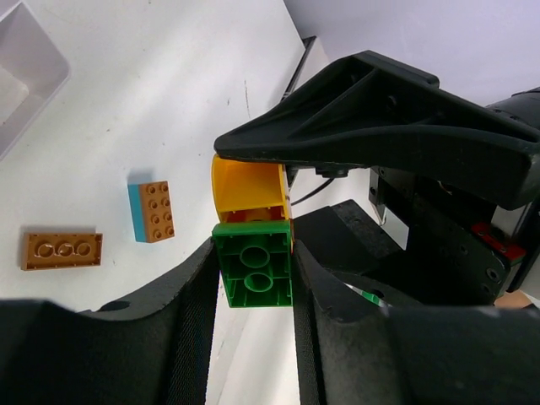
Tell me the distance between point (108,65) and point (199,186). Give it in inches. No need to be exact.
~7 inches
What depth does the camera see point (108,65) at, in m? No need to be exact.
Roughly 0.34 meters from the viewpoint.
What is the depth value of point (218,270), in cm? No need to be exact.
The camera is 14 centimeters from point (218,270).
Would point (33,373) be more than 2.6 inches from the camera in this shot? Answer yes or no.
No.
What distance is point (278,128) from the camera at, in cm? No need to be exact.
The depth is 15 centimeters.
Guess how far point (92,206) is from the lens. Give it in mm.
Somewhere near 327 millimeters.
